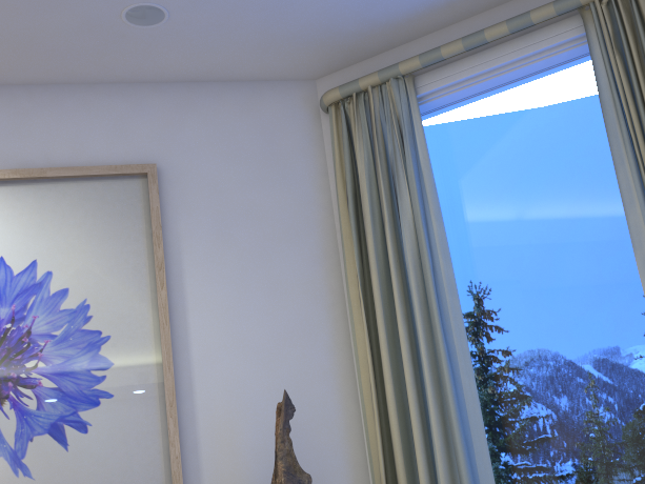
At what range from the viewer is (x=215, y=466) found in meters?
2.82

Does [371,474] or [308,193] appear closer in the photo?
[371,474]

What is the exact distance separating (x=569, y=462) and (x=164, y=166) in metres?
1.58

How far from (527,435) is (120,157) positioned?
1.56m

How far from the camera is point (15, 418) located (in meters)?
2.75

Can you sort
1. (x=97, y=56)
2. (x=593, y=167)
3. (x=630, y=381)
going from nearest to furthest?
(x=630, y=381), (x=593, y=167), (x=97, y=56)

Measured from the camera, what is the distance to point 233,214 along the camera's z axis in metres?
3.09

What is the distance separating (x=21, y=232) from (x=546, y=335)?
164cm

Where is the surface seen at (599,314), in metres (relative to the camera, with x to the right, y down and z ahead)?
(0.81, 0.21, 2.68)

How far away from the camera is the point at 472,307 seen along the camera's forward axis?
2.90 meters

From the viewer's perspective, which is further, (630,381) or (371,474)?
(371,474)

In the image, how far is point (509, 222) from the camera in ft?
9.47

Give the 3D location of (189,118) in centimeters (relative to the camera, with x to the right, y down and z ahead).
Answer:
(-44, -42, 317)

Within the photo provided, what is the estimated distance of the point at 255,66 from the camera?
3.16m

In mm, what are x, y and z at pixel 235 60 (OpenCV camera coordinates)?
(-287, -598, 3104)

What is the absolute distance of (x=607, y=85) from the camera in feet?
8.81

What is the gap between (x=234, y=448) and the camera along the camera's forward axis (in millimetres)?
2850

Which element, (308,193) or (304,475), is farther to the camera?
(308,193)

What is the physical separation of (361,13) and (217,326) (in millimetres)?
1080

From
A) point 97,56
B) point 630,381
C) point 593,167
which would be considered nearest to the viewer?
point 630,381

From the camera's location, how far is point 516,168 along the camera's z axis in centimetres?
291

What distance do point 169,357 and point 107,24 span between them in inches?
39.9

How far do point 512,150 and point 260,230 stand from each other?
33.8 inches
